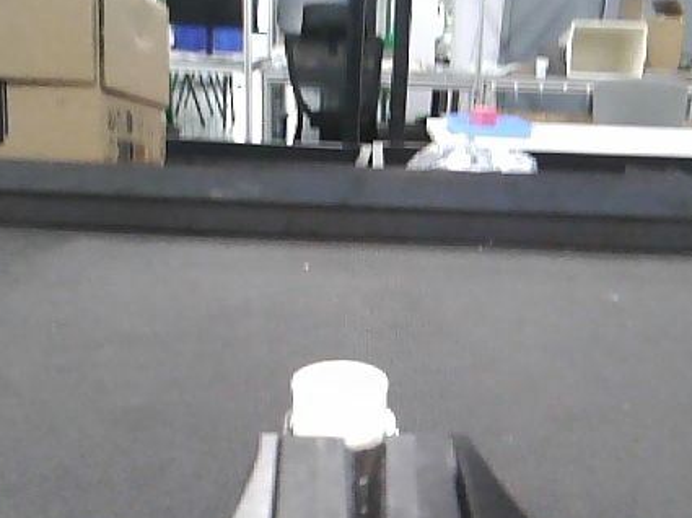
Operator: Give me the range from the camera to the spot at pixel column 310, row 406. Use cm. No need to be exact.
Robot: 31
Operator: Report the depth value at the spot at pixel column 357, row 194. Use cm. No need to be exact.
Robot: 90
Operator: Give me the depth of the spot at pixel column 140, row 297. Use cm. No need to be exact.
Robot: 71
